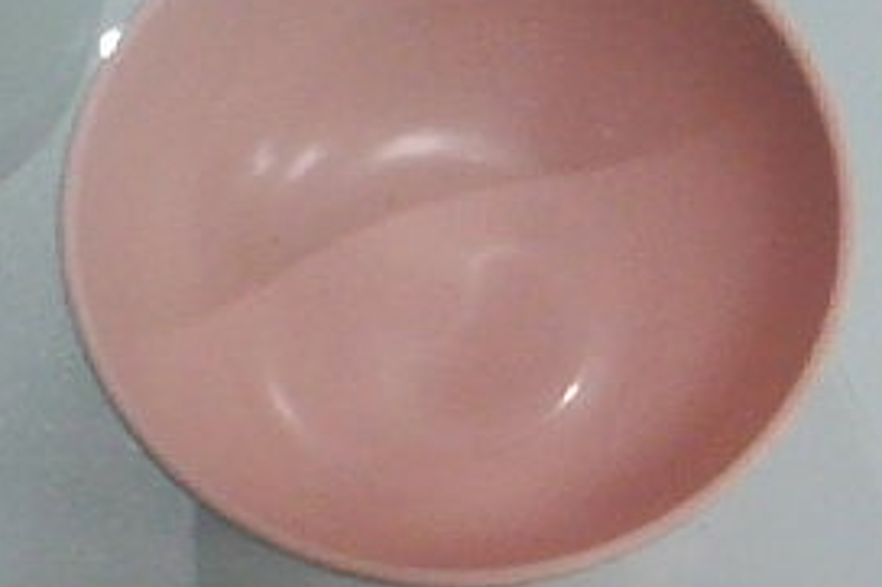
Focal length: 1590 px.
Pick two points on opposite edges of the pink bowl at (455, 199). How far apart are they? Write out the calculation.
True size ≈ 13.4 cm
Edges: (63, 227), (844, 227)
Size in pixels = 844 - 63 = 781 px
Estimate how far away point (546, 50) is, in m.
0.325
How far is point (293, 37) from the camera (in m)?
0.315
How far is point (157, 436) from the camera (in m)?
0.267
